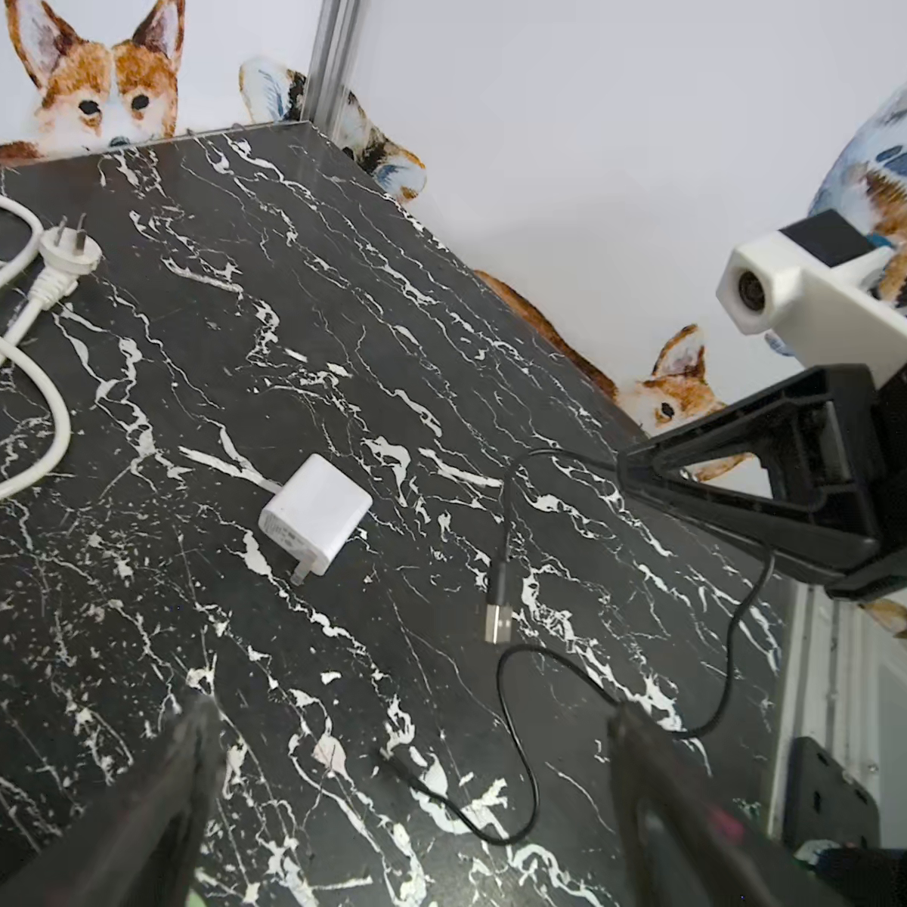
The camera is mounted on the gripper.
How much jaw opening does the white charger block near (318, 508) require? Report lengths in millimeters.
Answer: 48 mm
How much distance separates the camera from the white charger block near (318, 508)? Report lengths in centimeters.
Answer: 30.6 cm
